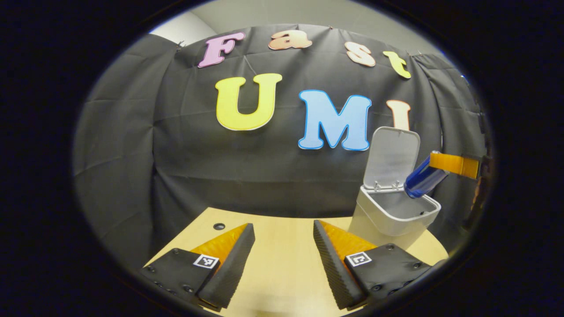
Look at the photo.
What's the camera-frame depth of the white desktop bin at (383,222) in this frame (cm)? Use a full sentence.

The white desktop bin at (383,222) has a depth from the camera of 22.4 centimetres.

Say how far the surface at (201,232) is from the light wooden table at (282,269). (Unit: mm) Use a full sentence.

Measured in 3D, the distance from the surface at (201,232) to the light wooden table at (282,269) is 399 millimetres.

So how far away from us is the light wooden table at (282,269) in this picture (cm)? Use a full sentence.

Relative to the camera, the light wooden table at (282,269) sits at a depth of 34.2 centimetres.

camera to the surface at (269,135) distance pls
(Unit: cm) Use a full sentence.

The surface at (269,135) is at a depth of 64.6 centimetres.

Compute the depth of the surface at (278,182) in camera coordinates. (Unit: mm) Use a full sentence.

Measured from the camera, the surface at (278,182) is 689 millimetres away.

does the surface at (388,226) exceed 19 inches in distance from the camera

no

